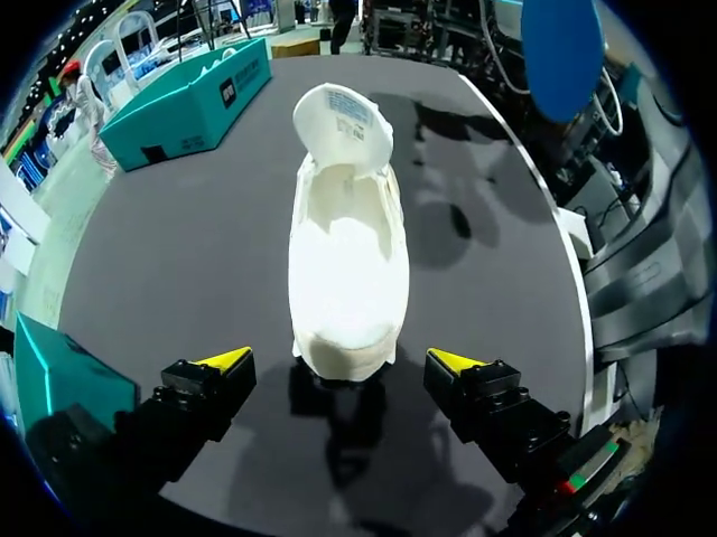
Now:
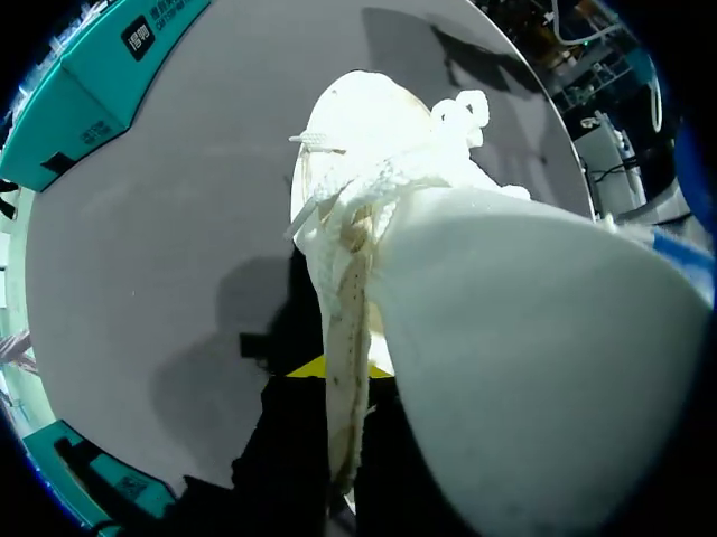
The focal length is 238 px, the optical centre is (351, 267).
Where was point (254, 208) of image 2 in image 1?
[286, 194]
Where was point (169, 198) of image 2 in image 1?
[239, 185]
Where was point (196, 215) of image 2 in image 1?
[253, 194]
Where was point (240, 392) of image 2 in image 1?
[245, 287]
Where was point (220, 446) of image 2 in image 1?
[208, 336]
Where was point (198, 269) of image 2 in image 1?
[247, 217]
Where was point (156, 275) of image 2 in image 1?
[219, 219]
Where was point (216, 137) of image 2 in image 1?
[272, 161]
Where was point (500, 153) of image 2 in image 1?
[447, 175]
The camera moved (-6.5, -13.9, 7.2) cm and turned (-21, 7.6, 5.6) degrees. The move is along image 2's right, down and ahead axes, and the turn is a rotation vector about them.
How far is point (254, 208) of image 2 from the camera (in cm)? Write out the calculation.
Same point in image 1: (286, 194)
Lens distortion: too large to triangulate
Depth by eye ≈ 15.0 cm
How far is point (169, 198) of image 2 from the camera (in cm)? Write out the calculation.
Same point in image 1: (239, 185)
Lens distortion: too large to triangulate
Depth by eye ≈ 14.1 cm
